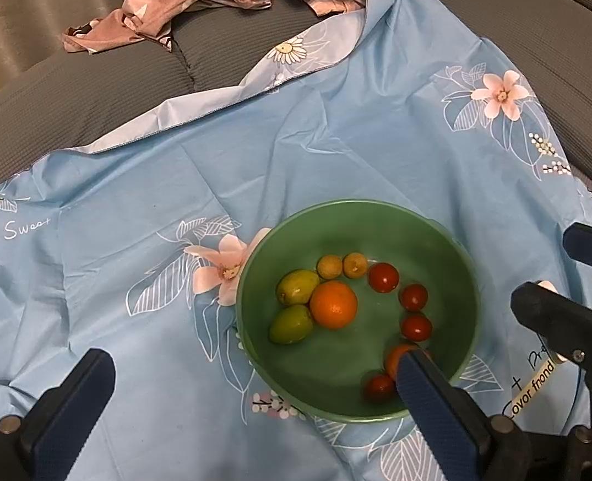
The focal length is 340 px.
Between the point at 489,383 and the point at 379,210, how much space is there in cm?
20.2

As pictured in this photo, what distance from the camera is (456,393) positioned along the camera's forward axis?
0.081 meters

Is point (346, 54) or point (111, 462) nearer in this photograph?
point (111, 462)

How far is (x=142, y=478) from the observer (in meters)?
0.240

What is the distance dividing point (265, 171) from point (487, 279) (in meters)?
0.316

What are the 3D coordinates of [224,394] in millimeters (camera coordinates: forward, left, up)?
(291, 65, -145)

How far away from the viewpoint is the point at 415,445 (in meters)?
0.249

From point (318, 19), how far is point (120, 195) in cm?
50.4

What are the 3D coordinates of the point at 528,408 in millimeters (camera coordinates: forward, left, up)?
(254, -246, -165)

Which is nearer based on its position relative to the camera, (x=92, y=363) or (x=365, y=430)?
(x=92, y=363)

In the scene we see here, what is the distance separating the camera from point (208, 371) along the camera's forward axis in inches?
12.10

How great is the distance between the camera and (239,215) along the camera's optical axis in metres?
0.415

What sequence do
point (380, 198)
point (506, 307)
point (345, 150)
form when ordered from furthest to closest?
point (345, 150)
point (380, 198)
point (506, 307)

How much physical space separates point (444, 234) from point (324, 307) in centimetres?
13.2

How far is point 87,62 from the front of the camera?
435 millimetres

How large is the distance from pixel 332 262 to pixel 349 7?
53.8cm

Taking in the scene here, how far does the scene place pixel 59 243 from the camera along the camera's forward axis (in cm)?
41.6

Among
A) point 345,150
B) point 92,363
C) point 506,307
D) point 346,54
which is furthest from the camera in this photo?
point 346,54

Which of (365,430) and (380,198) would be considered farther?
(380,198)

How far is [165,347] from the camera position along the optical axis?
0.323 metres

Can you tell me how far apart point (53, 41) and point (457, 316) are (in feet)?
3.437

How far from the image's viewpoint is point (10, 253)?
404 millimetres

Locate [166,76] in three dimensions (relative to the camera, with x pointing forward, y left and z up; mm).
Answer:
(501, 216, 286)
